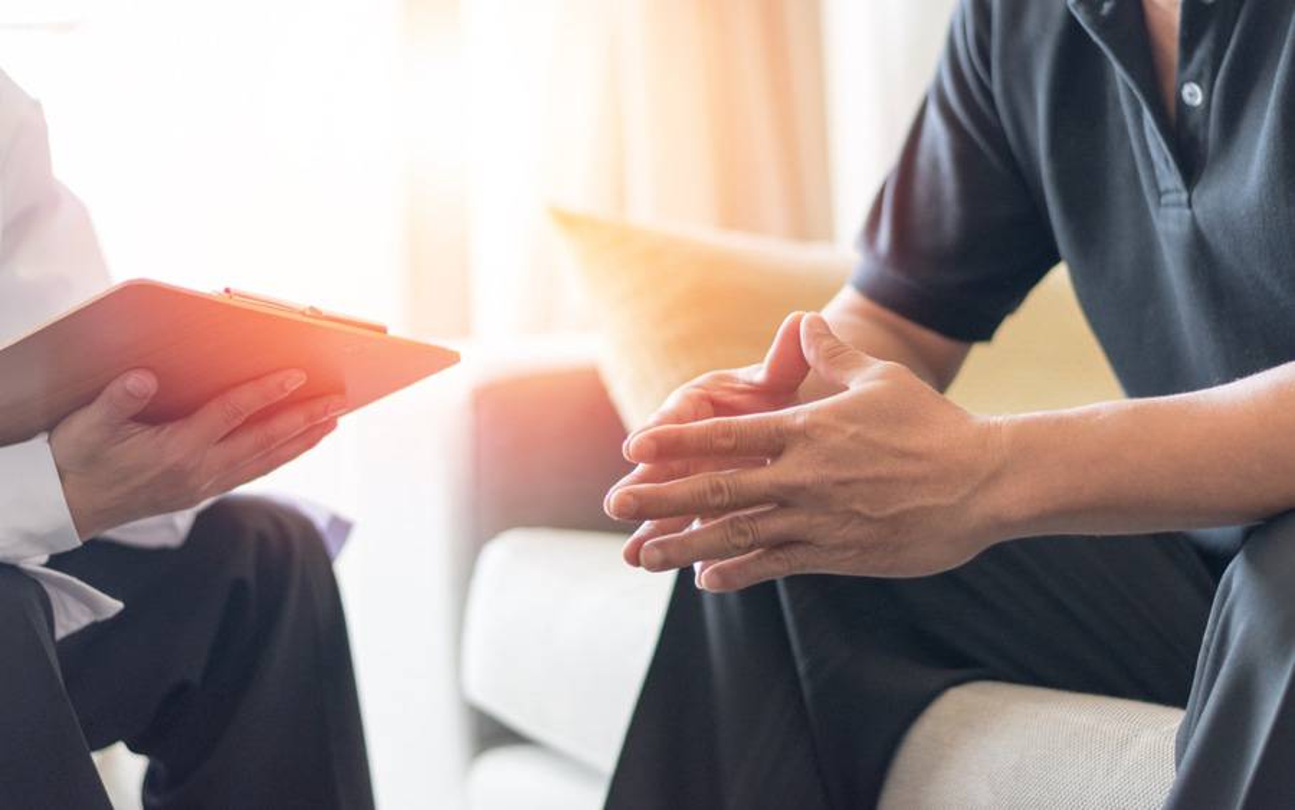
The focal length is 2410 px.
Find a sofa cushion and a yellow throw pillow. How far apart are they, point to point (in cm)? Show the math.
Sofa cushion: at (561, 639), depth ≈ 180.9 cm
Yellow throw pillow: at (766, 282), depth ≈ 195.2 cm
Offset in the image plane ≈ 31.9 cm
Depth offset = 195.2 - 180.9 = 14.3 cm
Total distance = sqrt(offset in the image plane^2 + depth offset^2) = sqrt(31.9^2 + 14.3^2) = 35.0 cm
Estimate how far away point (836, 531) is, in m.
1.303
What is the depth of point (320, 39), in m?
2.468
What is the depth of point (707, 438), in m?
1.301
